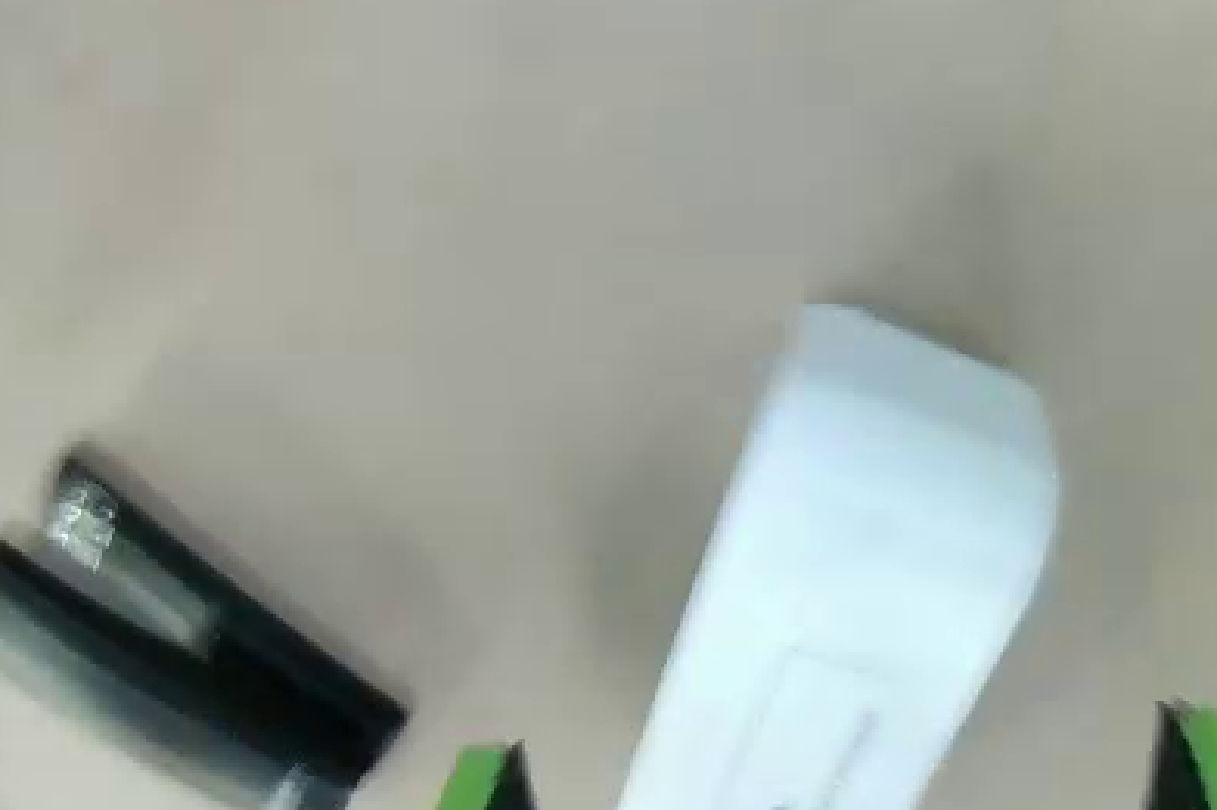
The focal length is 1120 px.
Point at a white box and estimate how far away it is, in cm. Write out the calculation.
Pixel: (849, 625)
Edge pixels: (680, 626), (960, 728)
Span in the image = sqrt((960 - 680)**2 + (728 - 626)**2) = 298 px
True span ~ 4.8 cm
Depth = focal length * true span / span in the image = 1120 * 4.8 / 298 = 18.0 cm
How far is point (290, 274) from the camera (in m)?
0.238
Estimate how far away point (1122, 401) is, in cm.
22.3
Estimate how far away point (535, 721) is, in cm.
27.6
